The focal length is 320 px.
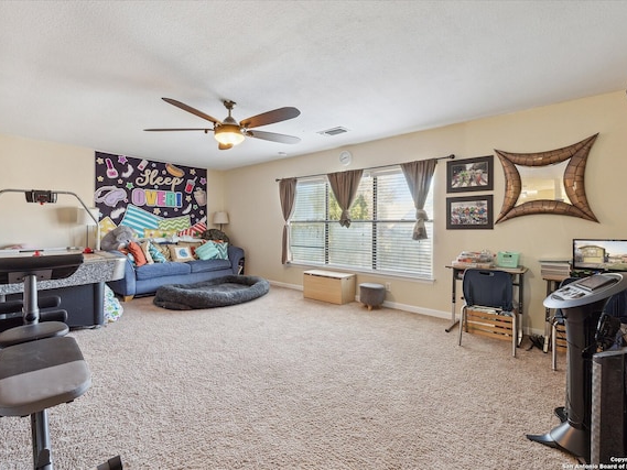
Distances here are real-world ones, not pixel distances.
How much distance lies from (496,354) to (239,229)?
5344 millimetres

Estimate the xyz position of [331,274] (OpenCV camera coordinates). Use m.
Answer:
(0.28, 0.63, 5.14)

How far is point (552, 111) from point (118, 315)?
5594 mm

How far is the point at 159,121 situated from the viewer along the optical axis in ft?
12.7

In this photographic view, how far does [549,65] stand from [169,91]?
10.7 ft

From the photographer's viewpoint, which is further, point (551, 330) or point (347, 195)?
point (347, 195)

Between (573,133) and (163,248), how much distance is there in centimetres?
623

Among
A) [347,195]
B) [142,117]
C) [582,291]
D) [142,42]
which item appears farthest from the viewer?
[347,195]

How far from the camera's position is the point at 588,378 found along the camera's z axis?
178 cm

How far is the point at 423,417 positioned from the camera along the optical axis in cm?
208

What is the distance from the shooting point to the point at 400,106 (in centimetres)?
346

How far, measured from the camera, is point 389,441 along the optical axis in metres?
1.84

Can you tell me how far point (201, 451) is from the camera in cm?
173

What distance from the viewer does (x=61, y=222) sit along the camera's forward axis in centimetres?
509

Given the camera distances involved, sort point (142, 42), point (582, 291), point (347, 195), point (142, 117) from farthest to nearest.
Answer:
point (347, 195)
point (142, 117)
point (142, 42)
point (582, 291)

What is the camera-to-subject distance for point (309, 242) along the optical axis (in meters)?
5.93

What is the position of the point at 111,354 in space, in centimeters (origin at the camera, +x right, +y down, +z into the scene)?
(-190, 113, 297)

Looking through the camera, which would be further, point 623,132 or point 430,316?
point 430,316

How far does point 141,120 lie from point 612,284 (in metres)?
4.48

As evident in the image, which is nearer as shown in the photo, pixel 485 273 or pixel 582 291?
pixel 582 291

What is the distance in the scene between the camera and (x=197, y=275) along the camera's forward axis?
5.86 metres

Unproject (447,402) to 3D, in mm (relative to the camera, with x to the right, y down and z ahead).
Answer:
(933, 1166, 2262)

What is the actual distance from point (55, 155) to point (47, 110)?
71.6 inches
